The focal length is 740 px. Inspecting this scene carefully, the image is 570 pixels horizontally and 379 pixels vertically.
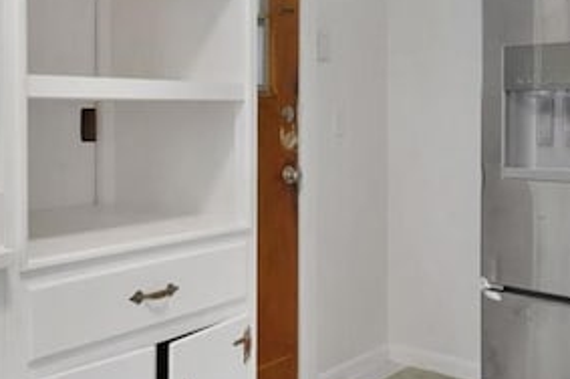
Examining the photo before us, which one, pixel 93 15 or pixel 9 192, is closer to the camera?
pixel 9 192

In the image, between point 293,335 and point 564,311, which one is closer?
point 564,311

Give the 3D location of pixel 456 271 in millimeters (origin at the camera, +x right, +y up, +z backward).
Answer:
(784, -367, -3356)

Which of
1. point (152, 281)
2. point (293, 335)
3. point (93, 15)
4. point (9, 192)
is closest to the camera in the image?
point (9, 192)

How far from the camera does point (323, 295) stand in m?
3.21

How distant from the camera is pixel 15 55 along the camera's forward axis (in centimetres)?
140

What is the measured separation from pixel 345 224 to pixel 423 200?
415 millimetres

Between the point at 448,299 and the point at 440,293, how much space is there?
0.05 m

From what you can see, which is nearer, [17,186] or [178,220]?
[17,186]

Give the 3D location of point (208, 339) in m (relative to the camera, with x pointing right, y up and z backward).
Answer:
(-0.18, -0.36, -1.83)

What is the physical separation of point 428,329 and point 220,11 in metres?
2.10

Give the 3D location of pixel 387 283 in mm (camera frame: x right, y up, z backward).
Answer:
(502, -447, -3590)

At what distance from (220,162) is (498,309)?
3.33ft

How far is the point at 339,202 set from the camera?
326 centimetres

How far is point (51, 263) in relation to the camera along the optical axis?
1.49m

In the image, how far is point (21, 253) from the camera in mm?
1442

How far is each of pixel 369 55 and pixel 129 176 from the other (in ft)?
5.20

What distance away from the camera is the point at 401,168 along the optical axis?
3498 mm

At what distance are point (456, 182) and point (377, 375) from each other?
0.96 m

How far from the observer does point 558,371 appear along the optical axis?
2.19 meters

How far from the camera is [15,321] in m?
1.45

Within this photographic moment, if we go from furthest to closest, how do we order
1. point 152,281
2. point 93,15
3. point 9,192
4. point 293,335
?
point 293,335
point 93,15
point 152,281
point 9,192

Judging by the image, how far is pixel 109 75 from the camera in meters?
2.15
